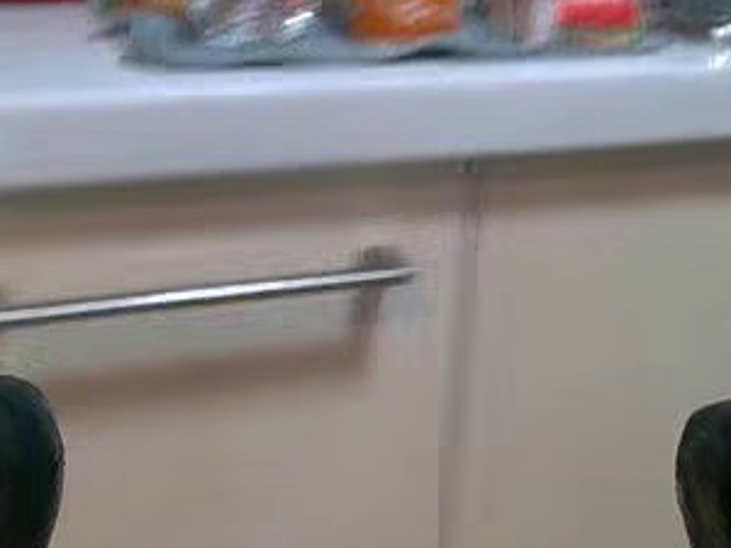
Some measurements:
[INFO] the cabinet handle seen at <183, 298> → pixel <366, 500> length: 16.9 cm.
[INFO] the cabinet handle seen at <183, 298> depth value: 43.0 cm.
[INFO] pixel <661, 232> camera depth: 53.1 cm.
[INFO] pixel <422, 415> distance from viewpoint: 52.2 cm.
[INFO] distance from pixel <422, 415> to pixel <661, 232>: 15.6 cm.
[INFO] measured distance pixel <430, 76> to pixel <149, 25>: 13.5 cm.
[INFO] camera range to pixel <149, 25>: 47.1 cm.
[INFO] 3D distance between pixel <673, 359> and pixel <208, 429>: 26.4 cm.
